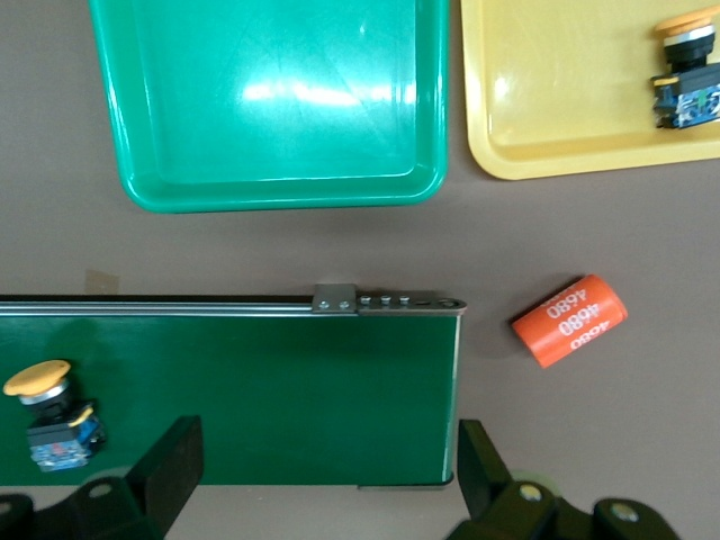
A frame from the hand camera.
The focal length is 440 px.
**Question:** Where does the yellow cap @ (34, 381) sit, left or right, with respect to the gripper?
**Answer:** Left

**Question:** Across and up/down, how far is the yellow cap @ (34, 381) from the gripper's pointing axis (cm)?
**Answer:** Left by 22.5 cm, down by 3.7 cm

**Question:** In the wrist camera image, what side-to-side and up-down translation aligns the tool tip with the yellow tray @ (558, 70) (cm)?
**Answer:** Right by 16.5 cm, up by 19.5 cm

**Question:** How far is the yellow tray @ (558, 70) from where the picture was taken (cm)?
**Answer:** 33.6 cm

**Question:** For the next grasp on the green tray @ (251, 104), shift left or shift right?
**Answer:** Left

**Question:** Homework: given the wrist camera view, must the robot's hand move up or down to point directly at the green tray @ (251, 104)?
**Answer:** Up

